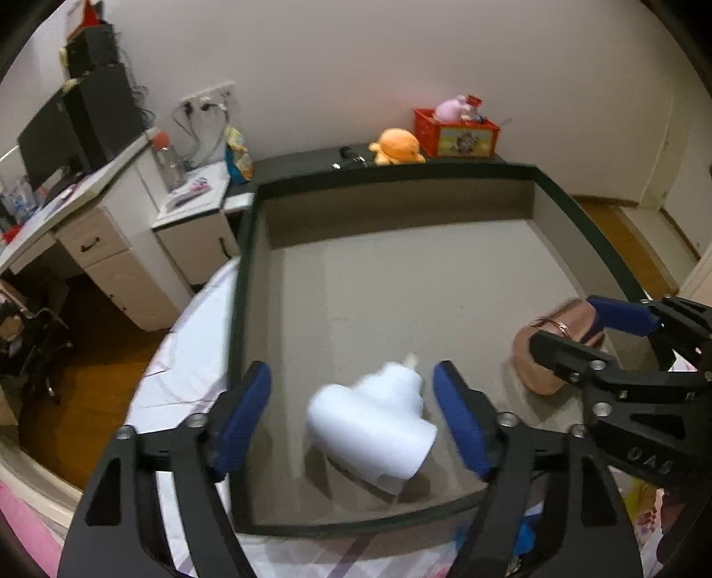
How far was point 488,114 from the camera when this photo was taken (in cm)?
98.9

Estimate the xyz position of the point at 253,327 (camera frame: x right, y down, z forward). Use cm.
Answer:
(-5.5, 2.0, 14.9)

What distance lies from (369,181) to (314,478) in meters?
0.217

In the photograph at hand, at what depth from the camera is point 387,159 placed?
34.45 inches

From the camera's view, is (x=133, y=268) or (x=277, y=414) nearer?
(x=277, y=414)

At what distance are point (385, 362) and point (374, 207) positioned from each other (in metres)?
0.133

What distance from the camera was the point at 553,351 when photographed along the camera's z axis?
4.14 inches

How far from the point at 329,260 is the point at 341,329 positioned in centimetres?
6.5

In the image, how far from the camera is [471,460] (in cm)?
6.7

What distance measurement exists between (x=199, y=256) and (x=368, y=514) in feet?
3.430

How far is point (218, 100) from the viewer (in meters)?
0.789

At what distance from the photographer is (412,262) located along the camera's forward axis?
215 millimetres

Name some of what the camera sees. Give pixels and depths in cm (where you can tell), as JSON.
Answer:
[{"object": "red box", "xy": [455, 133], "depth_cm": 87.5}, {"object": "big grey tray", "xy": [574, 213], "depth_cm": 17.8}, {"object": "orange soft toy", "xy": [395, 146], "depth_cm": 83.2}, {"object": "white plug adapter", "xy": [371, 424], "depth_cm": 10.0}, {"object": "pink soft toy", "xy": [452, 106], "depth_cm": 83.4}, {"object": "black screen", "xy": [42, 138]}]

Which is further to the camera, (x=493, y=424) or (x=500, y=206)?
(x=500, y=206)

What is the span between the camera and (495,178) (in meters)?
0.220

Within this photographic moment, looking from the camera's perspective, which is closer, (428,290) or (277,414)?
(277,414)

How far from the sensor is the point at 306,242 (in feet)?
0.770

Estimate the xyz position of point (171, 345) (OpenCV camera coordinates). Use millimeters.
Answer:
(-142, 42, 182)
